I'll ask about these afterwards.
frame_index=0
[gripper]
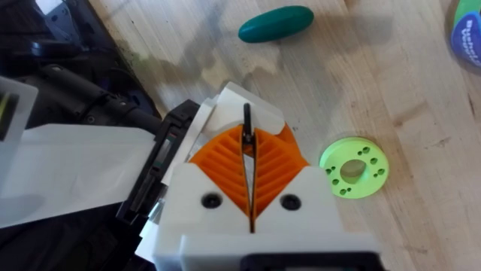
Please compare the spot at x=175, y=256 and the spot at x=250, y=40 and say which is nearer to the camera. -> spot at x=175, y=256
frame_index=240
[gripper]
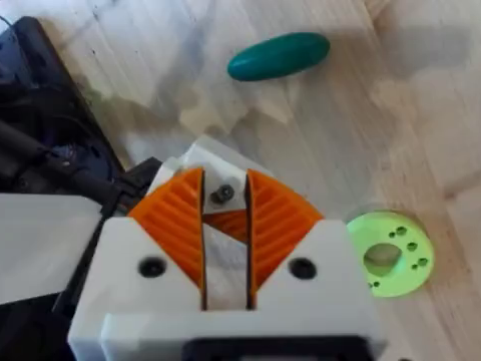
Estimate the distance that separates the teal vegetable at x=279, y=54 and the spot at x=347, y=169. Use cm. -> 12.8
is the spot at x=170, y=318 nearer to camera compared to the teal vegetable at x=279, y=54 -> Yes.
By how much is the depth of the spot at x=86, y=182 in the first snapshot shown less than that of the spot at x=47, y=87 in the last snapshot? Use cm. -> 19.7
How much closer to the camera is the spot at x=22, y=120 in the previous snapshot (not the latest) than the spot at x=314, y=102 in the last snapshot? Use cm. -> 22.3
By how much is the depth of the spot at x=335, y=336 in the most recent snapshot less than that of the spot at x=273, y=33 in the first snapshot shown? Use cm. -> 22.0
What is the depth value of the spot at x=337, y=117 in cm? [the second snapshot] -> 34.4
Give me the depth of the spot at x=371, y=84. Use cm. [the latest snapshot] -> 32.9
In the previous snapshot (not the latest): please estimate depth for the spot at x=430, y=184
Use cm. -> 37.8
